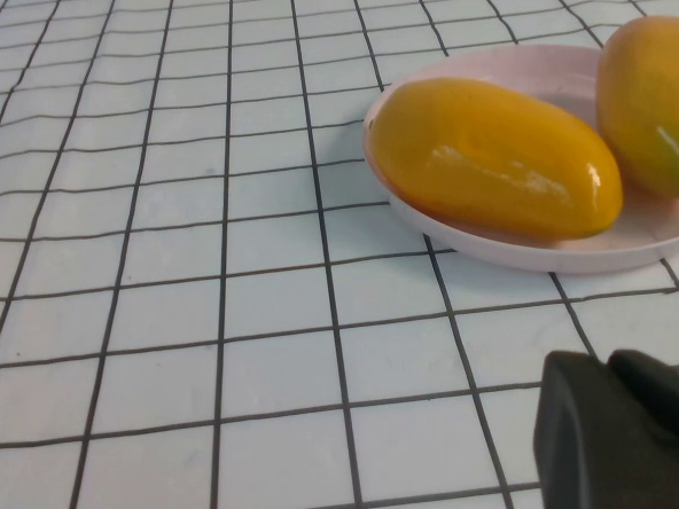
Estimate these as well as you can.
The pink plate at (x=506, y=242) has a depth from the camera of 30.4 centimeters.
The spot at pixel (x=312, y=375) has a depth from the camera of 26.9 centimeters.
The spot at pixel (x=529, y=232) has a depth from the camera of 29.5 centimeters.
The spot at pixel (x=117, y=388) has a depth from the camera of 27.1 centimeters.
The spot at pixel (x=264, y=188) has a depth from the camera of 36.3 centimeters.
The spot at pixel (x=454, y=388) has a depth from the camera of 26.0 centimeters.
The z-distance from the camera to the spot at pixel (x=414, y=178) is 30.5 centimeters.
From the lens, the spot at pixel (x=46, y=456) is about 25.0 centimeters away.
